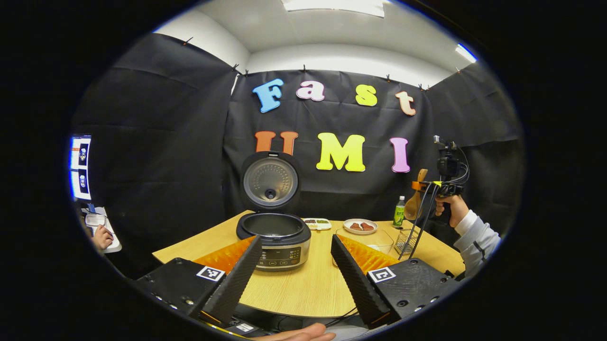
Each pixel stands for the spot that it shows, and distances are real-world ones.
spatial distance the spot at (288, 142) to the spot at (362, 140)	52.0 cm
distance between the spot at (222, 135) and the spot at (317, 213)	94.4 cm
the spot at (222, 135) observed depth	99.1 cm
